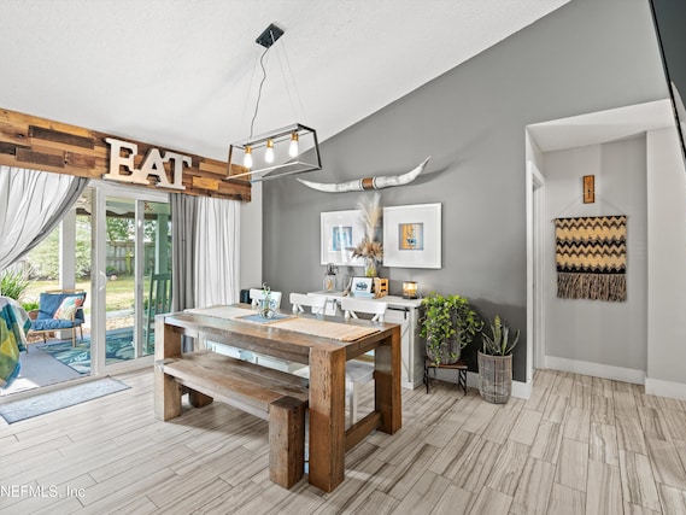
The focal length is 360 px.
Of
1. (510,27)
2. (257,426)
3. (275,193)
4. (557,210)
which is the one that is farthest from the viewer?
(275,193)

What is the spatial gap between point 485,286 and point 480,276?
10cm

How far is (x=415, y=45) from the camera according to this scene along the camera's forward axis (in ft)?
10.4

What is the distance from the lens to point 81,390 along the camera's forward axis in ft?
10.7

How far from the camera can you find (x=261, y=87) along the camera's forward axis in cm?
330

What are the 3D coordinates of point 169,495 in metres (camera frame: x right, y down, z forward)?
(-0.92, 1.26, 1.88)

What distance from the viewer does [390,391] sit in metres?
2.54

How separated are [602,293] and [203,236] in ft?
14.4

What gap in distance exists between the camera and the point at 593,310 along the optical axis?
3685 millimetres

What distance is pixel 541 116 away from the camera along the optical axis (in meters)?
3.16

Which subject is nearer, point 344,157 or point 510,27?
point 510,27

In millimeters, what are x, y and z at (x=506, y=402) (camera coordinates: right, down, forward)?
(1408, 1243, 3089)

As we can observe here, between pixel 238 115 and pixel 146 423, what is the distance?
2936mm

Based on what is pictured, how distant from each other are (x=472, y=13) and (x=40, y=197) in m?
3.94

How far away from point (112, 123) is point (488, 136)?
139 inches

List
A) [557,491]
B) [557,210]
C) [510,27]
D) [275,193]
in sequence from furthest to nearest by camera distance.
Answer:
[275,193] > [557,210] > [510,27] > [557,491]

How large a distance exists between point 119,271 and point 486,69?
13.9 feet

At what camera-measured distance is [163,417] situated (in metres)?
2.68

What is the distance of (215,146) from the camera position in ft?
13.6

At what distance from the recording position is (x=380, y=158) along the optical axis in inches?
160

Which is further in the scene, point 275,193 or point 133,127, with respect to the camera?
point 275,193

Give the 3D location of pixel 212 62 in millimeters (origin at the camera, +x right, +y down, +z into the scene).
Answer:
(-1044, -1564, 2839)

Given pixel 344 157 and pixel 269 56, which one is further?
pixel 344 157
